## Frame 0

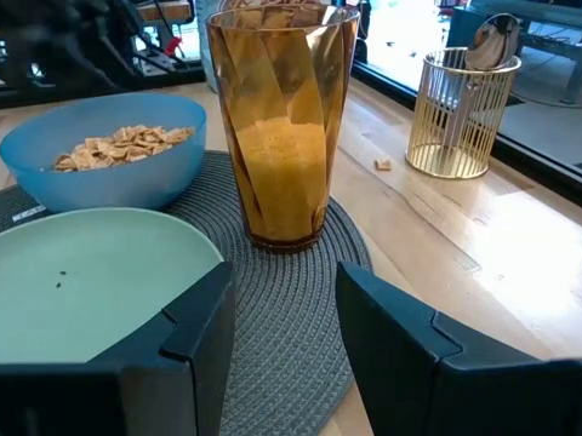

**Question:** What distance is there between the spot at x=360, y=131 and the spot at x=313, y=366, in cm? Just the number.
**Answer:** 33.3

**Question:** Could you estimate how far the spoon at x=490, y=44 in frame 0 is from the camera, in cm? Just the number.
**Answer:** 32.9

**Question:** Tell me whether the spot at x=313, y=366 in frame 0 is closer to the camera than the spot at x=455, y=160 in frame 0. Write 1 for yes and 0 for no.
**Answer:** 1

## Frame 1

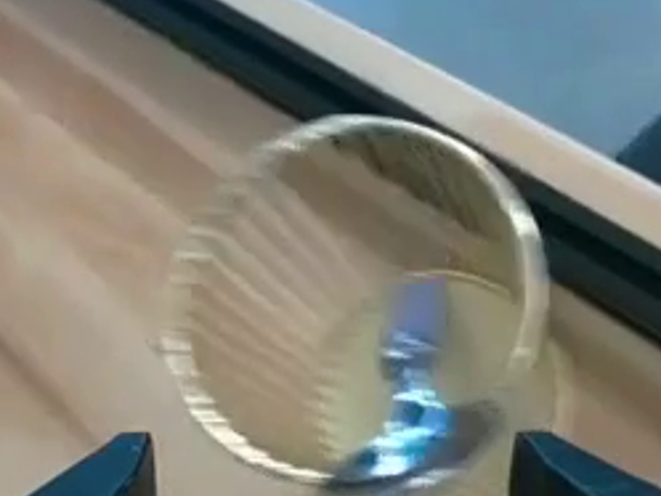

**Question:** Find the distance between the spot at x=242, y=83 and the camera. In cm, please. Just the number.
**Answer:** 36.8

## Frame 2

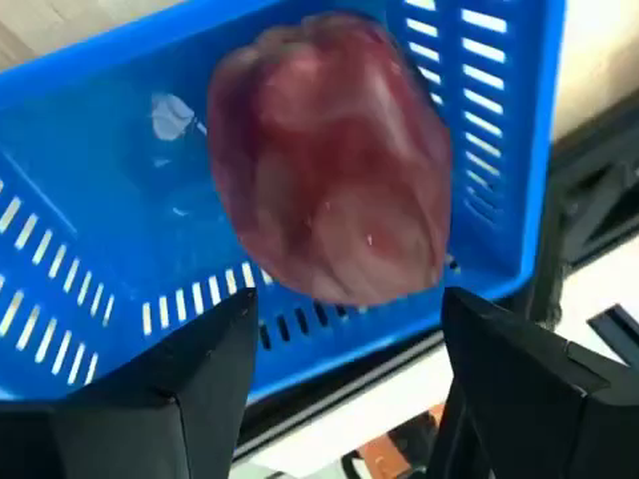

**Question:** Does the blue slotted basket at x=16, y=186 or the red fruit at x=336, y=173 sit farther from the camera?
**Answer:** blue slotted basket

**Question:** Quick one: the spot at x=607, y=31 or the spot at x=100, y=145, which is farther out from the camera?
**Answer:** spot at x=607, y=31

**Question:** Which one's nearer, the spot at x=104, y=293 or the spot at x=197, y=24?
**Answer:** spot at x=197, y=24

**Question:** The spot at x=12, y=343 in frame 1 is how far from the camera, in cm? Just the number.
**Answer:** 35.5

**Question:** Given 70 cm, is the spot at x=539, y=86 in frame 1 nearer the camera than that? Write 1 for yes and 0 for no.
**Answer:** 0

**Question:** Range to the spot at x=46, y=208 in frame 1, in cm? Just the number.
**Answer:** 37.9

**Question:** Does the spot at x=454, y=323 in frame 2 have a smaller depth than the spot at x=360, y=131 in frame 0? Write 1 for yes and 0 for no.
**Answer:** 1

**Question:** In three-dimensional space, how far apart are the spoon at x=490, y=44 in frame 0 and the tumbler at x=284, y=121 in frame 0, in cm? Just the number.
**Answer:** 20.7

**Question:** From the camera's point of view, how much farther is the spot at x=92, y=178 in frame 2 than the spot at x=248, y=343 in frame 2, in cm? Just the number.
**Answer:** 5.4

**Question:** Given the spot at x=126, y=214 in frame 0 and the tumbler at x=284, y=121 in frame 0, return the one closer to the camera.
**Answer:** tumbler at x=284, y=121 in frame 0

